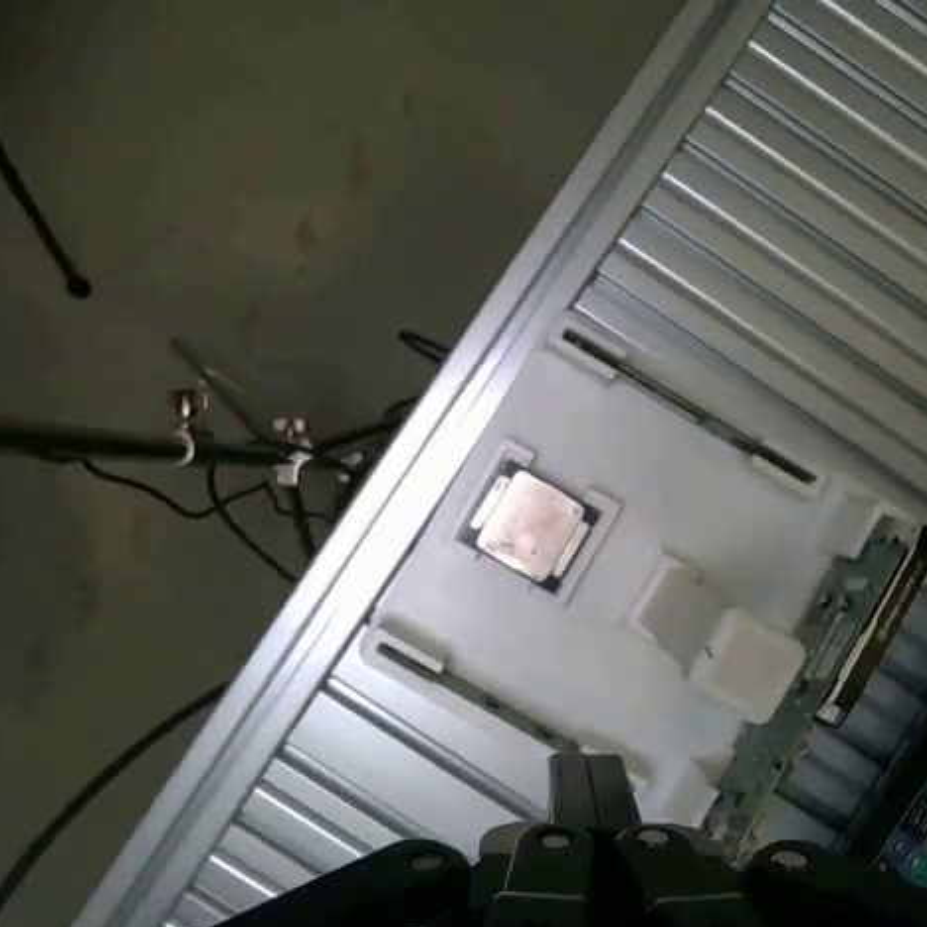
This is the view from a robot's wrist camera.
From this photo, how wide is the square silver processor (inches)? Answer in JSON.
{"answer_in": 2.0}
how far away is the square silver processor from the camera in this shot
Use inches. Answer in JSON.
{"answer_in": 14.4}
